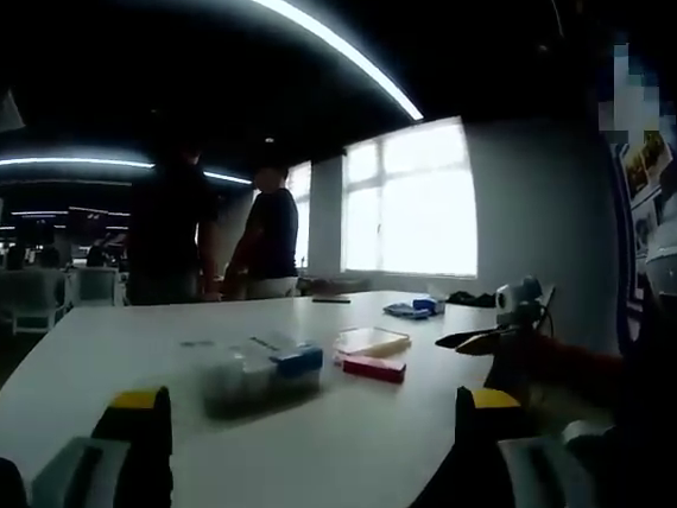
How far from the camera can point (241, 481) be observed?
0.14m

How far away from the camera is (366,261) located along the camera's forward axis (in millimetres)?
3190

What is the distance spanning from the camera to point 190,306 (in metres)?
0.94

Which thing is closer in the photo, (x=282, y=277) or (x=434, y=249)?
(x=282, y=277)

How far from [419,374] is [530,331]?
21.5 cm

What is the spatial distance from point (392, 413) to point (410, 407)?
0.03 m

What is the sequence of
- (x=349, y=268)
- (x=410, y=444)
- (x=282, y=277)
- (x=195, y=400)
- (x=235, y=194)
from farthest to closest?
1. (x=235, y=194)
2. (x=349, y=268)
3. (x=282, y=277)
4. (x=195, y=400)
5. (x=410, y=444)

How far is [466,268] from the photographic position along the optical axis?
2.32 metres

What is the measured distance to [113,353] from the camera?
0.33m

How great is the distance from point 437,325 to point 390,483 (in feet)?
2.41

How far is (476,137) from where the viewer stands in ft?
7.28

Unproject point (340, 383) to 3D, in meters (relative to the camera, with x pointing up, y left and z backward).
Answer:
(-0.211, -0.006, -0.371)

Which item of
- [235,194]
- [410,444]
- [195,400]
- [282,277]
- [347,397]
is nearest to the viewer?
[410,444]

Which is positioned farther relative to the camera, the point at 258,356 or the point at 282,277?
the point at 282,277

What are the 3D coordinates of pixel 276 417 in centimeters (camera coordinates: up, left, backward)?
(-20.2, 7.5, -25.8)

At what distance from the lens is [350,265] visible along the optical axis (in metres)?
3.36

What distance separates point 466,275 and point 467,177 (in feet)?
3.37

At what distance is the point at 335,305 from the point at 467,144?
230.3 centimetres

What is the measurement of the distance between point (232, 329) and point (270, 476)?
1.869ft

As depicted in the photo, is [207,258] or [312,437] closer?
[312,437]

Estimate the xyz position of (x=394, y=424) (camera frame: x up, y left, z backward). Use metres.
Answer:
(-0.206, -0.074, -0.251)

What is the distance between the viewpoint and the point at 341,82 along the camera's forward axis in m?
2.45

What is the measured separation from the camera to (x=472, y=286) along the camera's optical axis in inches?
88.58
